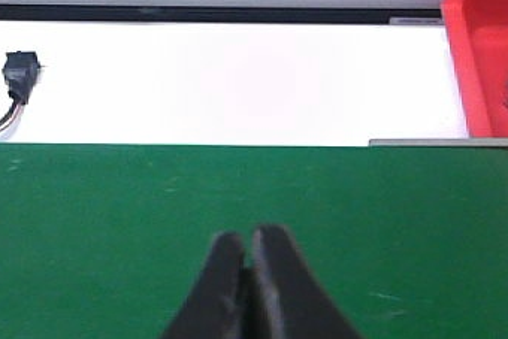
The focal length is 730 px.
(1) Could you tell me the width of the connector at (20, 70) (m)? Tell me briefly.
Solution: From the image, the width of the connector at (20, 70) is estimated at 0.023 metres.
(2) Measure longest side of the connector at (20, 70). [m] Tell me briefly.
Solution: The true length of the connector at (20, 70), not its pixel size, is 0.033 metres.
